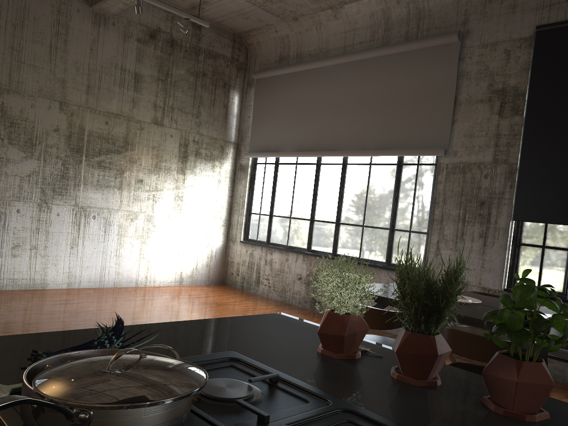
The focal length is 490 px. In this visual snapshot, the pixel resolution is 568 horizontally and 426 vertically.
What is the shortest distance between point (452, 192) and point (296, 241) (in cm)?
322

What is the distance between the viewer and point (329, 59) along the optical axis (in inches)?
339

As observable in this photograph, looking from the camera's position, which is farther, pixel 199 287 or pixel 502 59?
pixel 199 287

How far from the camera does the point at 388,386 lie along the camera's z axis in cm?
114

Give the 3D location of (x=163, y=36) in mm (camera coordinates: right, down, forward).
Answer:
(-2213, -3547, 9059)

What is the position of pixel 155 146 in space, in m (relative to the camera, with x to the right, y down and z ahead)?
(-2.40, -1.53, 9.15)

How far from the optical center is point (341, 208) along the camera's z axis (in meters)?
8.55

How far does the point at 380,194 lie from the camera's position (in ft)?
26.2

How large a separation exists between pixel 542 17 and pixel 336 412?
6938mm

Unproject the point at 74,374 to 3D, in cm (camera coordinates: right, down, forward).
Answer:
(-31, 21, 73)

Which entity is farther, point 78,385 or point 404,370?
point 404,370

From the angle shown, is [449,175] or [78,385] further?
[449,175]

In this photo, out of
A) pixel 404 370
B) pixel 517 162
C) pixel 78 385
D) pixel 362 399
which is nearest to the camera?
pixel 78 385

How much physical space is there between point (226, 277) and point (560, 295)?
6480 mm

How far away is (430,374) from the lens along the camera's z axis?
1.18 meters

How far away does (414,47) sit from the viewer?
745cm

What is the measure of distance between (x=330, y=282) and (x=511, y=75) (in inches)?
247

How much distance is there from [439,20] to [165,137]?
16.9ft

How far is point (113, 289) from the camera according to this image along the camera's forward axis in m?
8.67

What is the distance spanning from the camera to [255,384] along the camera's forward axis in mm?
1052

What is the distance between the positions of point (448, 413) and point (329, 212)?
7789 millimetres

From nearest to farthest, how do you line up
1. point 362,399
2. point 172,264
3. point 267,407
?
point 267,407 → point 362,399 → point 172,264

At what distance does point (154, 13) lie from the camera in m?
8.88
